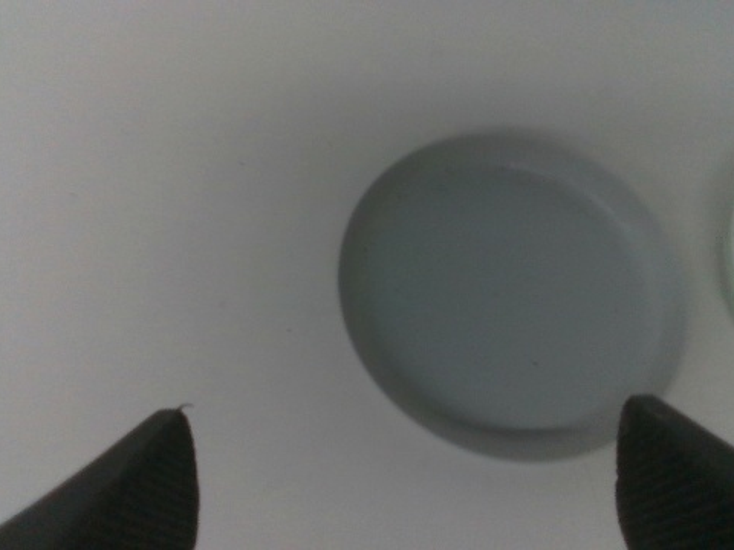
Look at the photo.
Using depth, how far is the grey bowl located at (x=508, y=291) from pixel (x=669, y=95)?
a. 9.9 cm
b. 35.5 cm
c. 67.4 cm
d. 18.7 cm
d.
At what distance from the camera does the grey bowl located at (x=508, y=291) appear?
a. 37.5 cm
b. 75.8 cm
a.
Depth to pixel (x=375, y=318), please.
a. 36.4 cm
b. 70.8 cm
a.
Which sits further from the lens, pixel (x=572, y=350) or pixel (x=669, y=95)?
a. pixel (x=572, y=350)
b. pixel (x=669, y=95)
b.
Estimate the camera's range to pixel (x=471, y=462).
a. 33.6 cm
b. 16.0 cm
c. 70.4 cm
a.
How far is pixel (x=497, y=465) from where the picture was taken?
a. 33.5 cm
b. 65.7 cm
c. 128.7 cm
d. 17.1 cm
a.
